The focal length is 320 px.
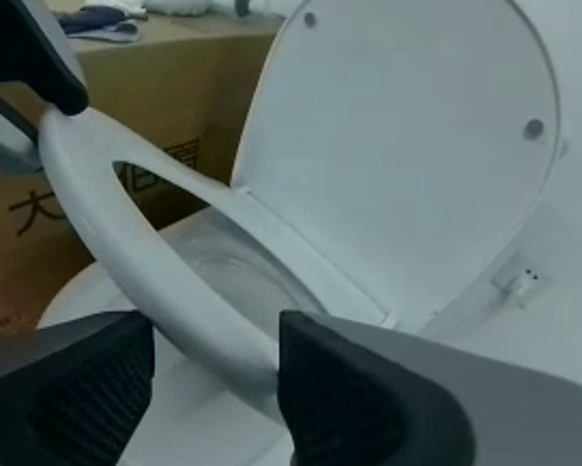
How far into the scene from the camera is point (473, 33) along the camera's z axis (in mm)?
267

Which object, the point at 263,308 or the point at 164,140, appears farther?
the point at 263,308

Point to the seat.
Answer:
(149, 239)

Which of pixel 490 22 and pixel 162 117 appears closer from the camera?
pixel 490 22

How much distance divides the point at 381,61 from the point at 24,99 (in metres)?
0.405

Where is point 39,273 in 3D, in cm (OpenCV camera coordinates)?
(-41.5, 8.9, 45.6)

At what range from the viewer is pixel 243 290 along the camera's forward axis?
0.555 metres

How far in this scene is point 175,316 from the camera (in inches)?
3.91

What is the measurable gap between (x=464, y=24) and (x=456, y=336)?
607 millimetres

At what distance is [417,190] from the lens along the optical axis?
0.366 metres

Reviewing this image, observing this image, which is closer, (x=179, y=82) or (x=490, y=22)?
(x=490, y=22)

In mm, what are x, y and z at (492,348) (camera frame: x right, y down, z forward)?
(417, 247, 656)

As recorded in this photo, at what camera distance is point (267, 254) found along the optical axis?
517 millimetres

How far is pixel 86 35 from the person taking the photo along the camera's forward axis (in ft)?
1.046

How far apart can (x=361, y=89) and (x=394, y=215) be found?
153 millimetres

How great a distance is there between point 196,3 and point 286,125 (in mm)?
338

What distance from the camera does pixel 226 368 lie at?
0.338 ft

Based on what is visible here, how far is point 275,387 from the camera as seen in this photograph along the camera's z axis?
0.348 feet
